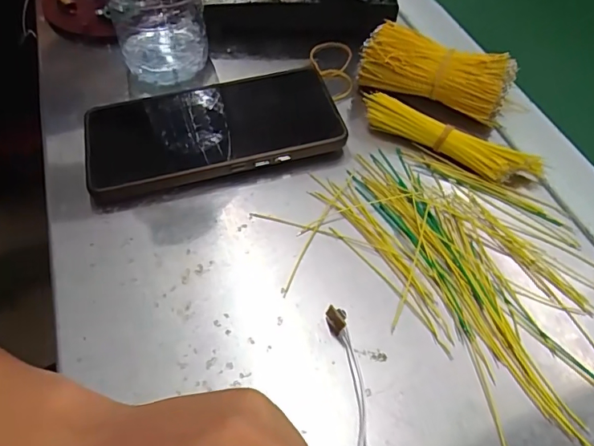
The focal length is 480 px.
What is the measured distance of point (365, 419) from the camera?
0.707ft

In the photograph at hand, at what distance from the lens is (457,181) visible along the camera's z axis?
0.973 feet

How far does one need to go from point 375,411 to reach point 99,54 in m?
0.35

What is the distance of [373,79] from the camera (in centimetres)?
33.4

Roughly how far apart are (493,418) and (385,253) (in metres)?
0.10

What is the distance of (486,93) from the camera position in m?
0.31

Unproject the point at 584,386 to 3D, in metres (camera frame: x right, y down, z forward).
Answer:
(0.137, 0.078, 0.227)

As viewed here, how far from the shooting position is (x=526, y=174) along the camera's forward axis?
0.999 feet

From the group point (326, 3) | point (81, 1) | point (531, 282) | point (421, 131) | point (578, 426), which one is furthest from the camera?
point (81, 1)

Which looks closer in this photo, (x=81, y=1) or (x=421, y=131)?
(x=421, y=131)

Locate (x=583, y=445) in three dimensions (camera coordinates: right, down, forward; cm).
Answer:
(12.8, 10.0, 21.3)

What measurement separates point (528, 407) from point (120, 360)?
0.640 ft

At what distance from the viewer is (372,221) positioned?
0.28 m

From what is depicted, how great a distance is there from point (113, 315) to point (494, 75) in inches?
10.76

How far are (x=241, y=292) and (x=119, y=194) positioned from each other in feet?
0.33

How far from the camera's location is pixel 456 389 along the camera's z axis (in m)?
0.22

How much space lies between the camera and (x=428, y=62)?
0.32 metres

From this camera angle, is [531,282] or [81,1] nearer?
[531,282]

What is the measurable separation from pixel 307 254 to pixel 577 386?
5.79 inches

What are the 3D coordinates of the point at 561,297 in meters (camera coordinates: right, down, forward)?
(0.141, 0.040, 0.254)

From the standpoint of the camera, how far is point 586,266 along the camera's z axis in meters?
0.27

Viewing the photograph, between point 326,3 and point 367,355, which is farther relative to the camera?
point 326,3

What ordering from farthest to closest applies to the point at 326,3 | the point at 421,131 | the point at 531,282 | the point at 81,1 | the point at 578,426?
the point at 81,1
the point at 326,3
the point at 421,131
the point at 531,282
the point at 578,426
